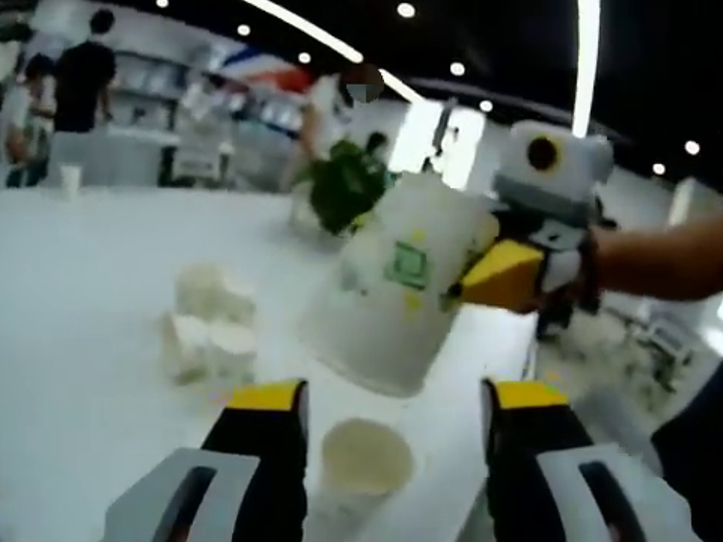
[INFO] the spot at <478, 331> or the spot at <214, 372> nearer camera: the spot at <214, 372>
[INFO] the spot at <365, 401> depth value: 39.8 cm
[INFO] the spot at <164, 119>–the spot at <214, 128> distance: 258.6 cm
